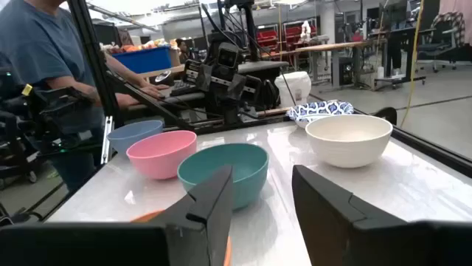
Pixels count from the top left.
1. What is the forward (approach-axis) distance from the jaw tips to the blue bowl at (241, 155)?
I'd say 30.6 cm.
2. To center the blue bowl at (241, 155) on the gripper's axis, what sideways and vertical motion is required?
You'd move 0.3 cm left and 13.7 cm down.
